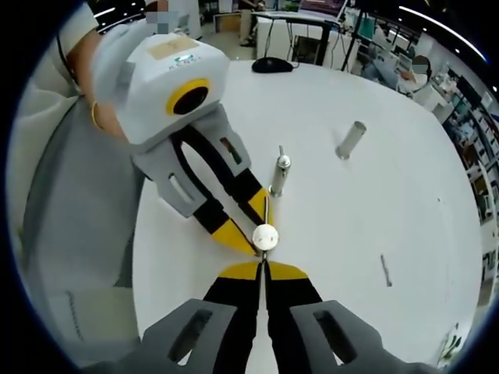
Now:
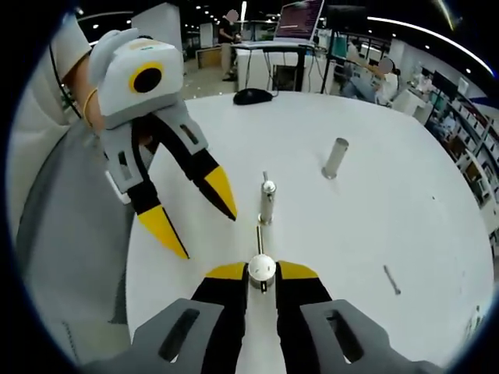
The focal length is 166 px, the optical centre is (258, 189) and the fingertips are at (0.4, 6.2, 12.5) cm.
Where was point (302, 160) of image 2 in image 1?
[317, 137]
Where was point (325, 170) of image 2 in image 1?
[339, 150]
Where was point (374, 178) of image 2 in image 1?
[386, 166]
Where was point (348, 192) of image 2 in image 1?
[358, 175]
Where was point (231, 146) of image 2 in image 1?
[248, 114]
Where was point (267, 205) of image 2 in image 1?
[280, 179]
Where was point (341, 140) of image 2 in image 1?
[359, 124]
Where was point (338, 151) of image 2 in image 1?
[355, 134]
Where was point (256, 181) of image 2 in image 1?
[271, 153]
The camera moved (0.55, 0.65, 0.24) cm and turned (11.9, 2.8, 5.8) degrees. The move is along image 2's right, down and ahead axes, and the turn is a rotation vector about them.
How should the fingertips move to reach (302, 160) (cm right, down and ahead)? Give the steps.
Match in image 1: (317, 137)
Lens distortion: small
With the camera's turn undone = (317, 137) rotated by (-11.9, -2.8, -5.8) degrees = (302, 169)
Disparity in y = 169 - 160 = 9 px, too small to triangulate
Depth ≈ 26.4 cm
Right of the camera ≈ 7.3 cm
Down from the camera ≈ -4.7 cm
From the fingertips = (right, down, depth) - fingertips = (7.3, -4.7, 26.4) - (0.4, 6.2, 12.5) = (6.9, -10.9, 13.9) cm
Is that point where the fingertips would close? no
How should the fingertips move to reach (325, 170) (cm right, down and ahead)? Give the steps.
Match in image 1: (339, 150)
Lens distortion: small
With the camera's turn undone = (339, 150) rotated by (-11.9, -2.8, -5.8) degrees = (325, 178)
Disparity in y = 178 - 170 = 8 px, too small to triangulate
Depth ≈ 23.9 cm
Right of the camera ≈ 10.4 cm
Down from the camera ≈ -3.0 cm
From the fingertips = (right, down, depth) - fingertips = (10.4, -3.0, 23.9) - (0.4, 6.2, 12.5) = (10.0, -9.2, 11.4) cm
Is that point where the fingertips would close? no
